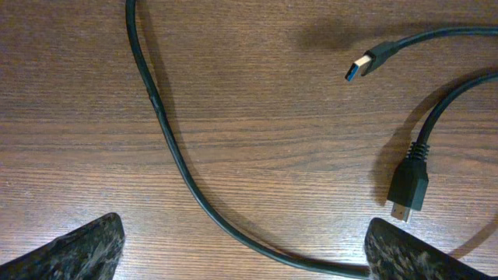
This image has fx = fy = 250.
forward reach from the jaw tips to the small plug at column 410, row 178: 0.064 m.
left or right from the jaws to the small plug at column 410, row 178: Right.
